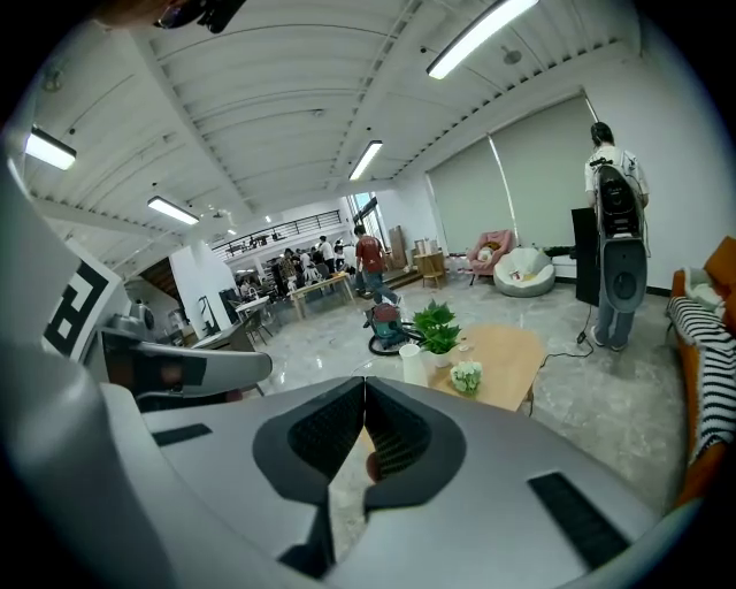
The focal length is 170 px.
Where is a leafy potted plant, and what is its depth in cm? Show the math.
Pixel: (432, 322)
Opposite edges: (424, 338), (456, 326)
Span in pixels = sqrt((456 - 424)^2 + (338 - 326)^2) = 34 px
Physical span: about 15.7 cm
Distance from the camera = focal length * physical span / span in pixels = 170 * 15.7 / 34 = 78.5 cm
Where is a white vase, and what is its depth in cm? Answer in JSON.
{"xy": [415, 375], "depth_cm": 62.6}
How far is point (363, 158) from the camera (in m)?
2.354
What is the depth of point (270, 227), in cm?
461.8
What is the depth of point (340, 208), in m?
5.332
